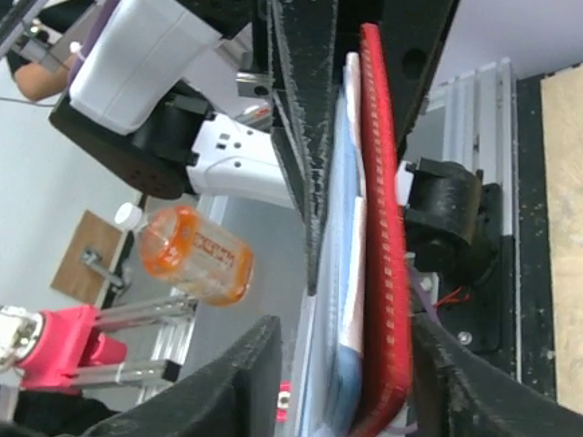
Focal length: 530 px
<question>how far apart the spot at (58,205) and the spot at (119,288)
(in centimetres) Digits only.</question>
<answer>51</answer>
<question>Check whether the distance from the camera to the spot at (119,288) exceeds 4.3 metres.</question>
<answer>no</answer>
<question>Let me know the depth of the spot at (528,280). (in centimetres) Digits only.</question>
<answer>51</answer>
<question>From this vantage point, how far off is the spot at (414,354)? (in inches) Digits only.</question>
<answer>4</answer>
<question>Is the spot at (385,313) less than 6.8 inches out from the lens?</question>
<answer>yes</answer>
